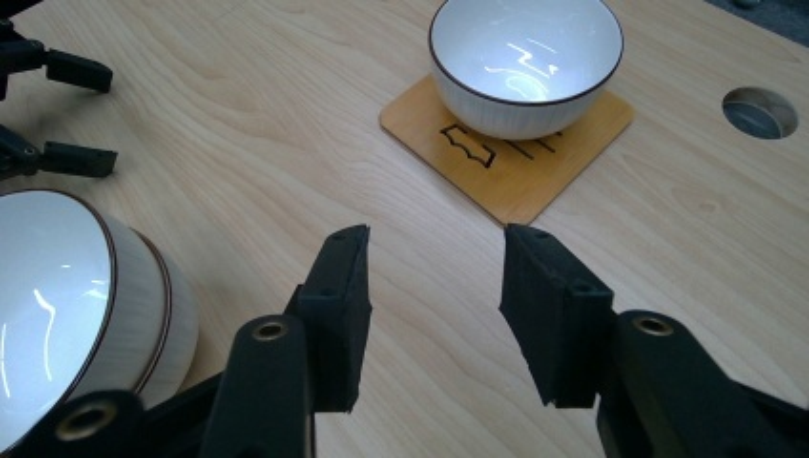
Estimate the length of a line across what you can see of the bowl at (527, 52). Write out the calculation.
Real size ≈ 10.5 cm
Edge pixels: (432, 69), (615, 69)
Apparent size = 615 - 432 = 183 px
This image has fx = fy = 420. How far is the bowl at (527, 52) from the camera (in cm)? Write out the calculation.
Depth = focal length × real size / apparent size = 420 × 10.5 / 183 = 24.1 cm
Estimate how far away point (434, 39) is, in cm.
25.5
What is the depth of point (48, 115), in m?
0.337
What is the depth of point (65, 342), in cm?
16.1
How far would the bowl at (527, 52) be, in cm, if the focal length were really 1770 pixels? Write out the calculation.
Depth = focal length × real size / apparent size = 1770 × 10.5 / 183 = 101.6 cm
